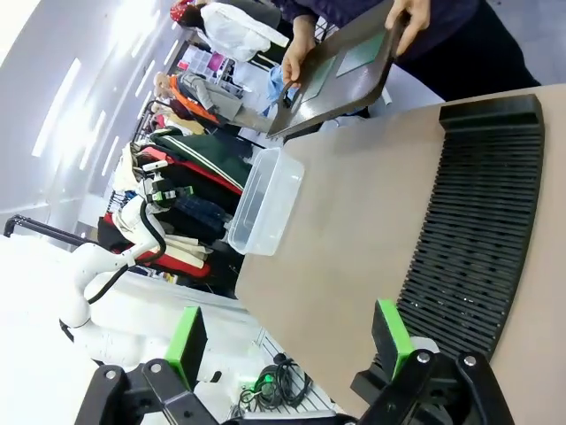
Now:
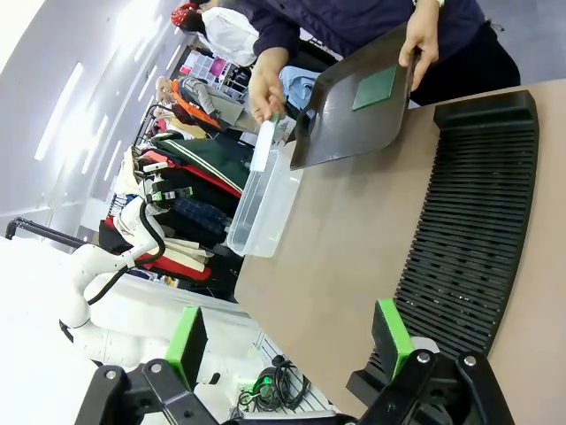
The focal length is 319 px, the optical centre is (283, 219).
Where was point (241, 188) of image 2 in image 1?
[241, 184]
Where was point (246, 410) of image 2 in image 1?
[247, 408]
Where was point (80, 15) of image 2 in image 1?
[77, 11]
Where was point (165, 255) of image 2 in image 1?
[166, 253]
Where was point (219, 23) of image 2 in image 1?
[218, 18]
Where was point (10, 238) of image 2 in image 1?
[8, 236]
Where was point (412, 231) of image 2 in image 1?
[417, 232]
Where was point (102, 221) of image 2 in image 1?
[100, 218]
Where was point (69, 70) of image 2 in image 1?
[66, 66]
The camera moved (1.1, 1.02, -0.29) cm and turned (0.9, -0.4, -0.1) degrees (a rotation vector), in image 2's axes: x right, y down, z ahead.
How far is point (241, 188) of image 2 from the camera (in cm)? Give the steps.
Match in image 1: (241, 184)
Lens distortion: small
With the camera's turn undone = (241, 184) rotated by (-0.9, 0.4, 0.1) degrees = (243, 189)
Parallax in x = 243 - 241 = 2 px, too small to triangulate
Depth by eye ≈ 203.8 cm
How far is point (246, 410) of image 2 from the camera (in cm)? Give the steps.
Match in image 1: (247, 408)
Lens distortion: too large to triangulate
Depth by eye ≈ 92.5 cm
